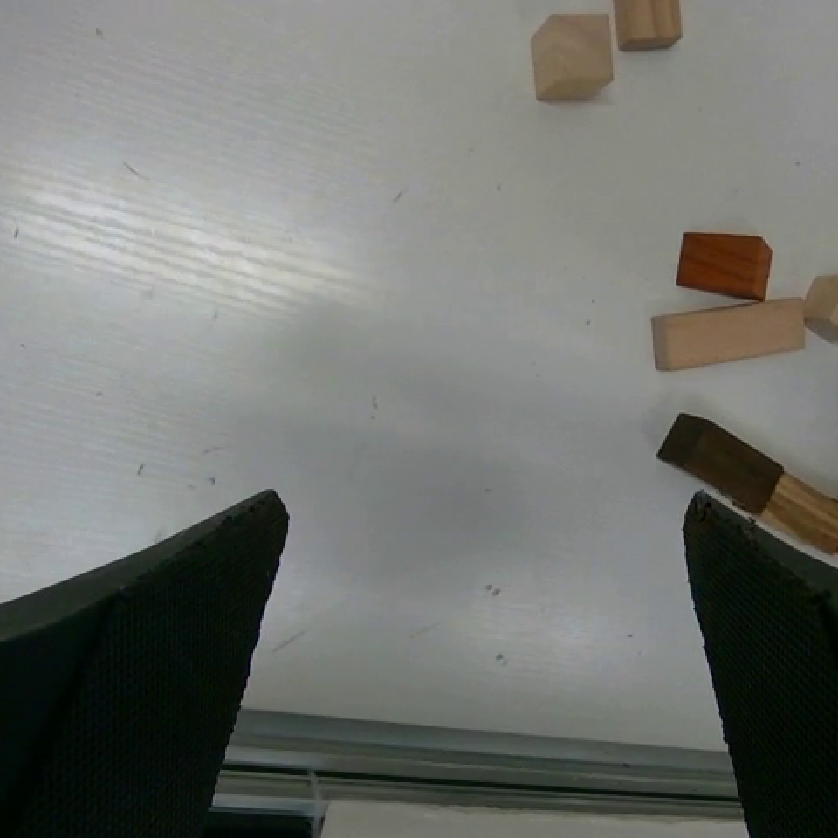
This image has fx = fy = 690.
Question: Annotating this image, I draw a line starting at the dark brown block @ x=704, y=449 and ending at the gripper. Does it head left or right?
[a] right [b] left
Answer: [b]

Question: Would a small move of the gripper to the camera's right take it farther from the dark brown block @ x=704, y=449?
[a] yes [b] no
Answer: [b]

